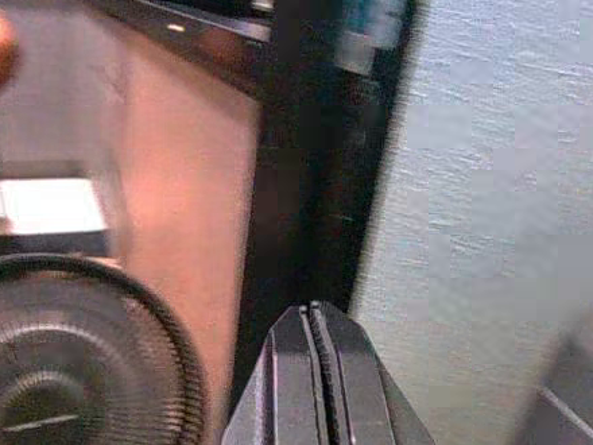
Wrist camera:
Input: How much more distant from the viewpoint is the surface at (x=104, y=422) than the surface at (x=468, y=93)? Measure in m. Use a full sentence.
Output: From the viewpoint, the surface at (x=104, y=422) is farther than the surface at (x=468, y=93) by approximately 0.195 metres.
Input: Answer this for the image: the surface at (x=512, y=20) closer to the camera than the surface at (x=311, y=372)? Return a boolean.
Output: false
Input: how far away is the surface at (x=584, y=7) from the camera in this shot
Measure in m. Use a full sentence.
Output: In this image, the depth of the surface at (x=584, y=7) is roughly 0.308 metres.
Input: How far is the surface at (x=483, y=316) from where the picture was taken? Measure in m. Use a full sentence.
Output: The camera is separated from the surface at (x=483, y=316) by 0.397 metres.
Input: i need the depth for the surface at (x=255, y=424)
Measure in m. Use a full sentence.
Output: The z-distance from the camera to the surface at (x=255, y=424) is 0.075 metres.
